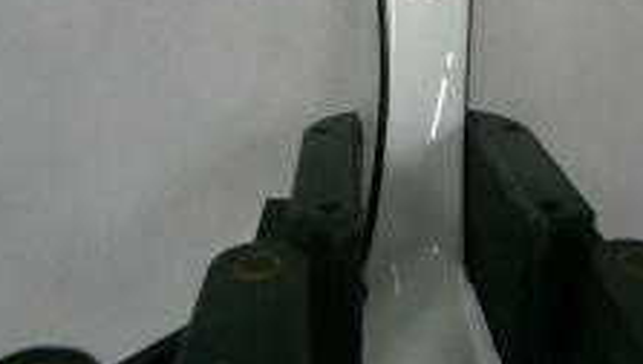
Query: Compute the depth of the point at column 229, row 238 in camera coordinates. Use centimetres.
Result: 11.3cm
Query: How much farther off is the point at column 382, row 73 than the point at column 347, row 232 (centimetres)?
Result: 3.5cm
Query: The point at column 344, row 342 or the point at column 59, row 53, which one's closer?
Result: The point at column 344, row 342
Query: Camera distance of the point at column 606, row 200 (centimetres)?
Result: 11.2cm
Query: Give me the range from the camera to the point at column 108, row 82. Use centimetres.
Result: 11.2cm
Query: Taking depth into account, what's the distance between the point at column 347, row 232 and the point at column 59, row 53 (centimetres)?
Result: 7.1cm
